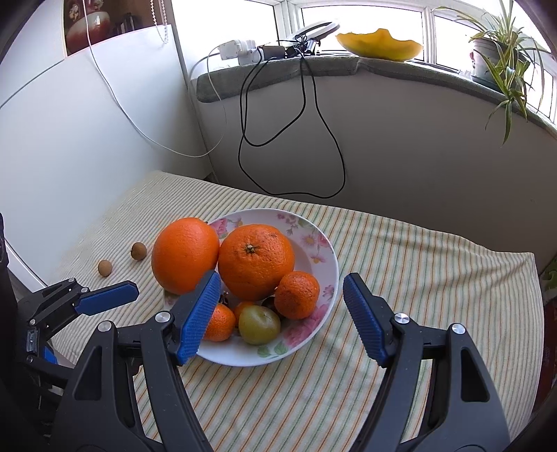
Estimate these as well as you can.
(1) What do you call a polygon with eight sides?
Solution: A polygon with eight sides is called an octagon.
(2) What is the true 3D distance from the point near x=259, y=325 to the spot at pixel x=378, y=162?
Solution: About 391 mm
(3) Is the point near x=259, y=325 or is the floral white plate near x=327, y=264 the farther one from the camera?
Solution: The floral white plate
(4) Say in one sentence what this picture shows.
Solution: A robot gripper with black, blue-edged fingers is held over a table where a flowered plate holds several round orange and green fruits.
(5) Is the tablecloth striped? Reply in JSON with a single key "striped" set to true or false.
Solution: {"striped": true}
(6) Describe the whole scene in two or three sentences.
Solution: A table with a striped cloth stands by a window, and a plate of round fruit sits on it with two small brown round items off to the left. Black gripper fingers reach in from the bottom of the view. Behind the table, cables hang from a grey sill that also holds a yellow bowl and a potted plant.
